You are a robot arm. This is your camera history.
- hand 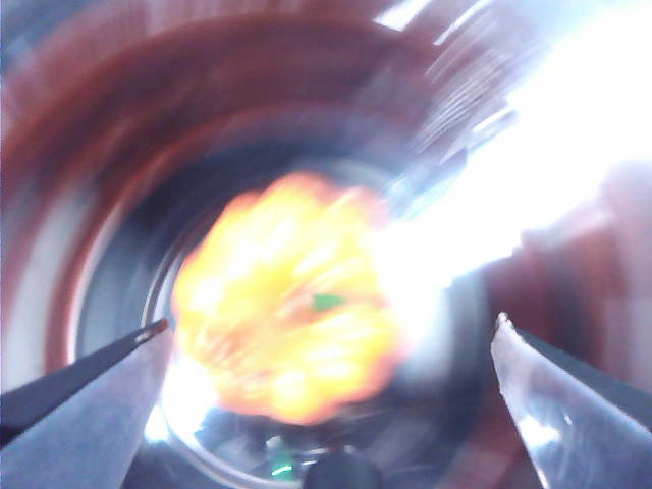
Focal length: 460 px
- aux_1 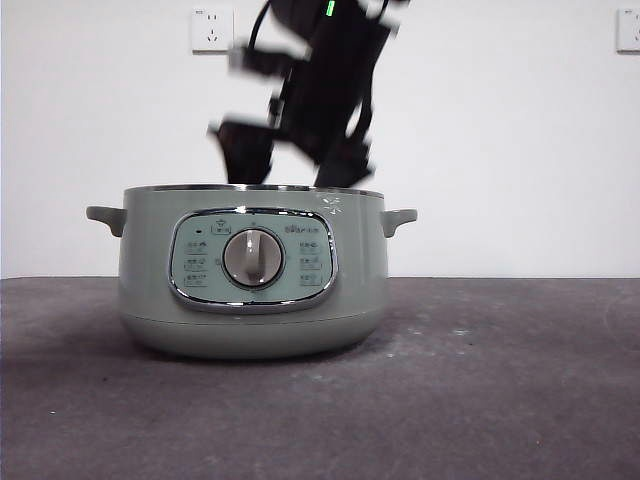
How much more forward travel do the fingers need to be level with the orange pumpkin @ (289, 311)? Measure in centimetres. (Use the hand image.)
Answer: About 0.5 cm.
